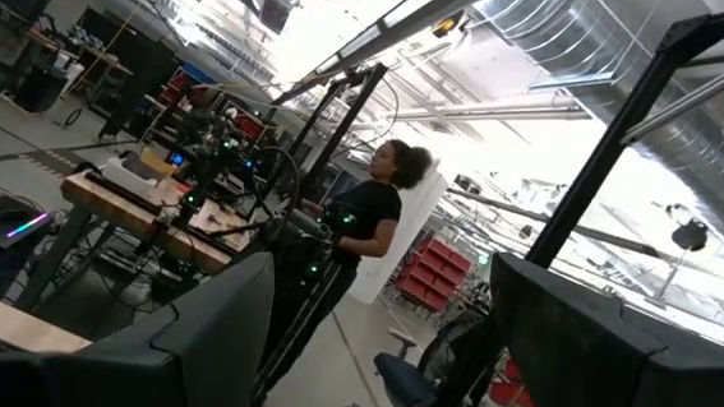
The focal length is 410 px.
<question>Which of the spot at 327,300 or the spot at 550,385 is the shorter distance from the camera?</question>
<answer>the spot at 550,385</answer>
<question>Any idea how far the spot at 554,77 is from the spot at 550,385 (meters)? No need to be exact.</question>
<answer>3.0 metres</answer>
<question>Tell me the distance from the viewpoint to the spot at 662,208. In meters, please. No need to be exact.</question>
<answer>4.5 metres</answer>
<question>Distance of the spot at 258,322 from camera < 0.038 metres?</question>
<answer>no</answer>
